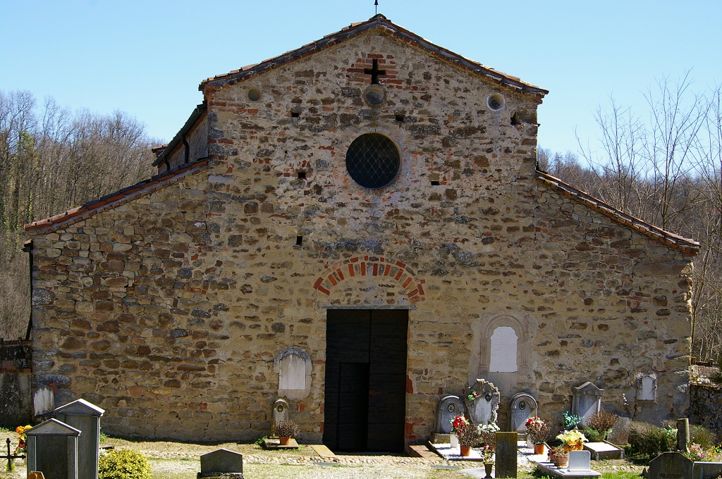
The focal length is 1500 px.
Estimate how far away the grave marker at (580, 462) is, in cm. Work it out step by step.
Edge pixels: (568, 461), (590, 461)
True span across the view ≈ 37.5 cm
Span in pixels = 590 - 568 = 22 px
Distance = focal length * true span / span in pixels = 1500 * 37.5 / 22 = 2556.8 cm
